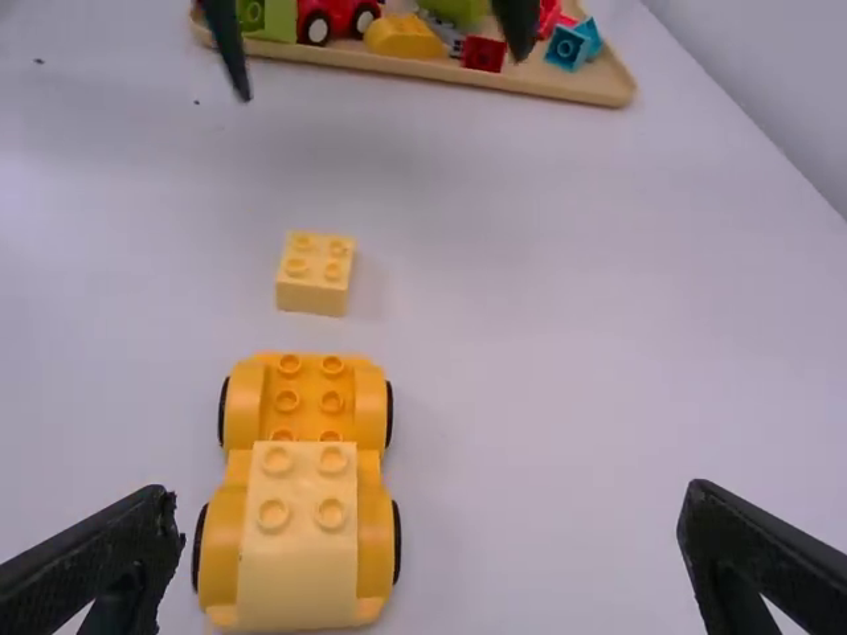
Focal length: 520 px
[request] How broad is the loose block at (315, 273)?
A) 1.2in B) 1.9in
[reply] A
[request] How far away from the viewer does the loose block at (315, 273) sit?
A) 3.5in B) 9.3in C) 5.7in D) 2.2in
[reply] B
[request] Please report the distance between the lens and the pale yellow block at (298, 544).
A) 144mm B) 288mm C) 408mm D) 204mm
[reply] A
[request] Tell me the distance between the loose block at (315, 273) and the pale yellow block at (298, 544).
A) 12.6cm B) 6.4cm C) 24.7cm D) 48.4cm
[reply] A
